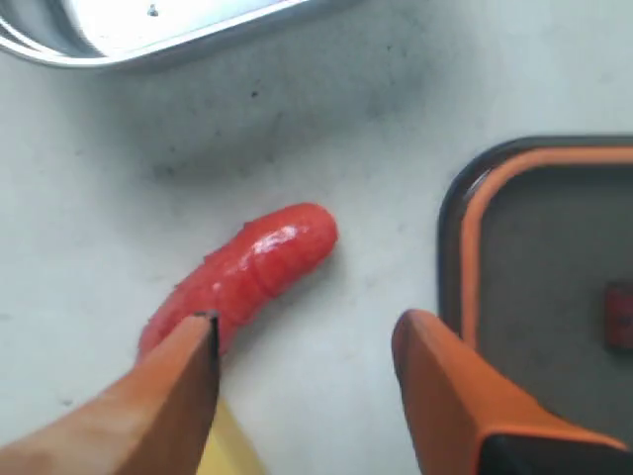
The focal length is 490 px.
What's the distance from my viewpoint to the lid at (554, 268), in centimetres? 20.5 centimetres
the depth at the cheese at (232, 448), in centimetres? 17.4 centimetres
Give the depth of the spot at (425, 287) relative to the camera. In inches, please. 7.7 inches
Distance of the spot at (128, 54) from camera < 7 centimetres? No
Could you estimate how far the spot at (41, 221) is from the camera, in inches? 7.1 inches
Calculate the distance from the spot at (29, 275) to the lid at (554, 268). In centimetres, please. 20.6 centimetres
